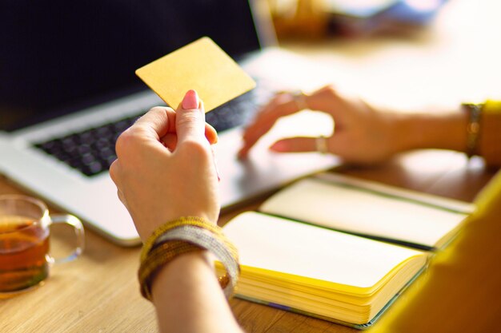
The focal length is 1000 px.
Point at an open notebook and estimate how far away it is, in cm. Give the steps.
Pixel: (339, 253)
Endpoints: (241, 263), (462, 222)
Apparent size = sqrt((462 - 241)^2 + (263 - 222)^2) = 225 px
Real size: about 18.1 cm
Depth = focal length * real size / apparent size = 1000 * 18.1 / 225 = 80.4 cm
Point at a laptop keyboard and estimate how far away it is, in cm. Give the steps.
Pixel: (106, 135)
Endpoints: (34, 146), (271, 93)
Apparent size = sqrt((271 - 34)^2 + (146 - 93)^2) = 243 px
Real size: about 24.3 cm
Depth = focal length * real size / apparent size = 1000 * 24.3 / 243 = 100.0 cm
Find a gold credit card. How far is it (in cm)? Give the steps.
Pixel: (197, 75)
Endpoints: (136, 72), (254, 81)
Apparent size = sqrt((254 - 136)^2 + (81 - 72)^2) = 118 px
Real size: about 9.4 cm
Depth = focal length * real size / apparent size = 1000 * 9.4 / 118 = 79.7 cm
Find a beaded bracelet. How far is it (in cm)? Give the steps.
Pixel: (186, 243)
Endpoints: (142, 252), (236, 249)
Apparent size = sqrt((236 - 142)^2 + (252 - 249)^2) = 94 px
Real size: about 6.4 cm
Depth = focal length * real size / apparent size = 1000 * 6.4 / 94 = 68.1 cm
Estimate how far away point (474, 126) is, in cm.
102.0
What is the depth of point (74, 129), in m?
1.029
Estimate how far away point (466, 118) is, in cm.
102.3
